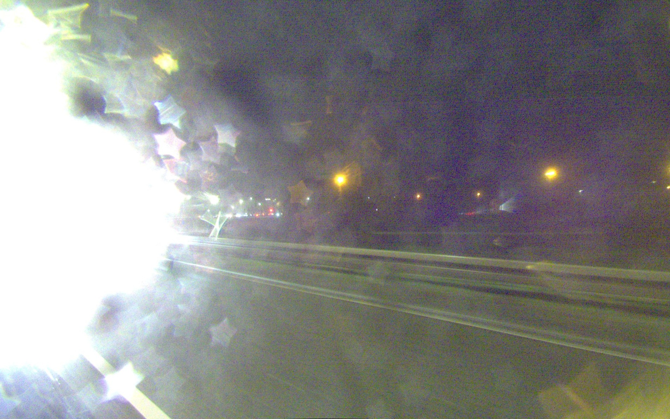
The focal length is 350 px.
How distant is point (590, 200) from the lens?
7543mm

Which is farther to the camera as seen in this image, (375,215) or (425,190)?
(425,190)

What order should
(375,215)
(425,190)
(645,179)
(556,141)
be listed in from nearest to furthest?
(645,179) → (556,141) → (375,215) → (425,190)

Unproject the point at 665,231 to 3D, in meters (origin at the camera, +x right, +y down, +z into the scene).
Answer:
(6.54, 0.44, 6.79)

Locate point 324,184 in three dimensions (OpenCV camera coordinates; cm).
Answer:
(-17, -77, 1172)

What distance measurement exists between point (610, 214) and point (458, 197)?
3804 millimetres

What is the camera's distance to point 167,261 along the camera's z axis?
38.1 ft

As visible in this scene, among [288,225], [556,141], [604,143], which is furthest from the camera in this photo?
[288,225]

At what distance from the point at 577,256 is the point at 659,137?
2684 millimetres

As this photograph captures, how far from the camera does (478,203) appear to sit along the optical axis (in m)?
9.13

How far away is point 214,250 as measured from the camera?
36.4 feet

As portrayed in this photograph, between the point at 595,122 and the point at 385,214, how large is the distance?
5.59 meters

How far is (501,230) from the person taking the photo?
8749mm

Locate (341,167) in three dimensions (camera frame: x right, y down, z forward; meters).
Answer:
(0.38, -1.36, 11.84)

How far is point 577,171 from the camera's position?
7.74 m

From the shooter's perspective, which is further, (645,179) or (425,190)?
(425,190)

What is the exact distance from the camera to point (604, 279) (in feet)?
13.4

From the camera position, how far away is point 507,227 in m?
8.46

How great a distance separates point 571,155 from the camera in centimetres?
764

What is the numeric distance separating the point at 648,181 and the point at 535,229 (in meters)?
2.18

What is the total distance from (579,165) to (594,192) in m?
0.64

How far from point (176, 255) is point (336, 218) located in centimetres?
549

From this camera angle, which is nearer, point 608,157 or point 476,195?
point 608,157
